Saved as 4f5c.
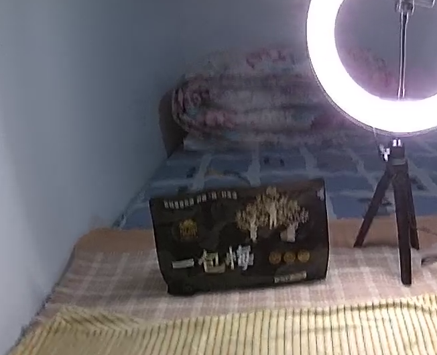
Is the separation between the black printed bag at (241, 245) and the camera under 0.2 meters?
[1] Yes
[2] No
2
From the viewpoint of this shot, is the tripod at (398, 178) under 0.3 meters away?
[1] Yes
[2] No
2
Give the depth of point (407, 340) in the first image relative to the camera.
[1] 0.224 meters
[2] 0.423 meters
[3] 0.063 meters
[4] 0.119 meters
2
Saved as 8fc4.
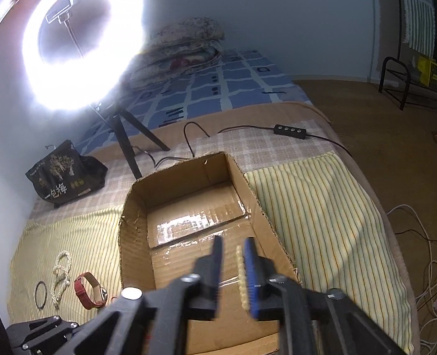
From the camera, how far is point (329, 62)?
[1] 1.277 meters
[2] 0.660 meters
1
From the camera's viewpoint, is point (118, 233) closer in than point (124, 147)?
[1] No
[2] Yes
2
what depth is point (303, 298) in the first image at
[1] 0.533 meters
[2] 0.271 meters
1
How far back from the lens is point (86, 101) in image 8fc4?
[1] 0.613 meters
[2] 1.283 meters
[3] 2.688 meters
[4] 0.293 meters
4
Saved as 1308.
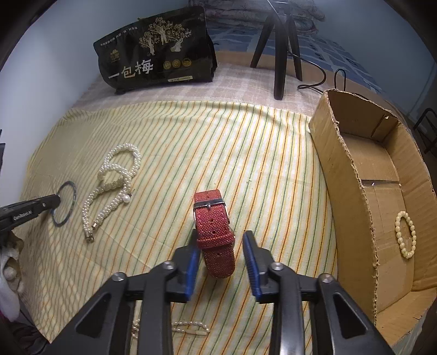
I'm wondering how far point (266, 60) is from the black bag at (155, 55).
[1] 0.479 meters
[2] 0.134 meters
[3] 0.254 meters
3
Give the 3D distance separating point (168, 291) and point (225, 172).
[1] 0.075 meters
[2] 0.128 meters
2
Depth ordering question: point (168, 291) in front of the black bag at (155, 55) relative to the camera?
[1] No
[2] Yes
2
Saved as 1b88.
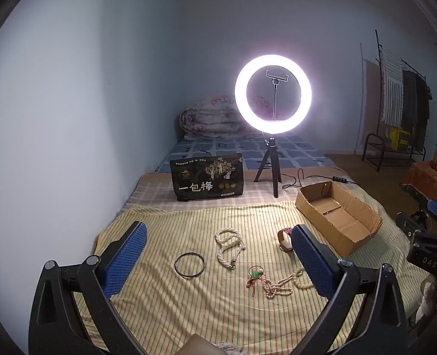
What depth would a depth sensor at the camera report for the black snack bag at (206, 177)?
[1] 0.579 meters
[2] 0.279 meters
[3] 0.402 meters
1
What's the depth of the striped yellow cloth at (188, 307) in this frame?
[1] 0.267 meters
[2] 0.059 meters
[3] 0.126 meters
1
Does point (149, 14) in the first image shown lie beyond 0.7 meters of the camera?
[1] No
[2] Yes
2
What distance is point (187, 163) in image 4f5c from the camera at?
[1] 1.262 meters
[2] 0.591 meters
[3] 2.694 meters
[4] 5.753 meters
1
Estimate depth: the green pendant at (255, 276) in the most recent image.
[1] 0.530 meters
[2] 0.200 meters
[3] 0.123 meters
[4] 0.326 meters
4
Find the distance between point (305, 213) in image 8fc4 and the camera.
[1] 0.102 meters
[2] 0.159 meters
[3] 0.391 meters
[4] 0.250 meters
4
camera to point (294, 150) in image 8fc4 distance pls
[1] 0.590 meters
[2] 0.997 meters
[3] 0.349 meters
3
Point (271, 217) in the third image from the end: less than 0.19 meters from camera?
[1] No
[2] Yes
1
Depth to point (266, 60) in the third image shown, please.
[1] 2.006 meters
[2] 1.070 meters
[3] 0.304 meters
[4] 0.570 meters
3
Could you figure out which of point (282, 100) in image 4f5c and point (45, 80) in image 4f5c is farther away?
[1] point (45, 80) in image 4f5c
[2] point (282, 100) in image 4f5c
2
